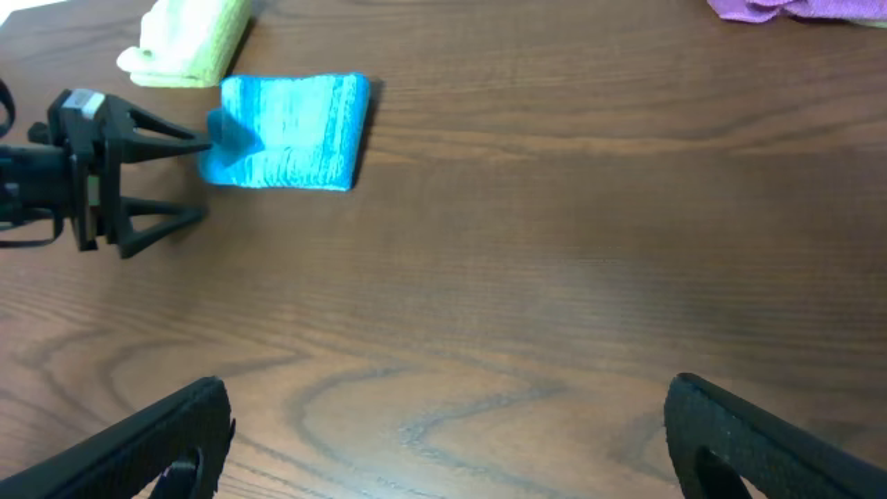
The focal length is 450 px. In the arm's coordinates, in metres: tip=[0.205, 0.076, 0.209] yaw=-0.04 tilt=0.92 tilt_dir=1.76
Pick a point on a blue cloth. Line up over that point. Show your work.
Blue cloth: at (287, 119)
Where the gripper would land: (538, 451)
Gap right in the picture ≈ -0.209 m
Gap up in the picture ≈ 0.291 m
Picture right, in the arm's axes = (cos(yaw), sin(yaw)) = (cos(-0.04), sin(-0.04)) = (0.999, -0.040)
Picture up, in the arm's axes = (-sin(yaw), cos(yaw)) = (0.040, 0.999)
Move = gap right * picture right + gap up * picture up = -0.209 * (0.999, -0.040) + 0.291 * (0.040, 0.999) = (-0.197, 0.299) m
Target = tip + move = (0.205, 0.076) + (-0.197, 0.299) = (0.008, 0.375) m
Distance to move = sqrt((-0.197)^2 + 0.299^2) = 0.358 m
Lined up already (within 0.02 m)? 0.358 >= 0.02, so no
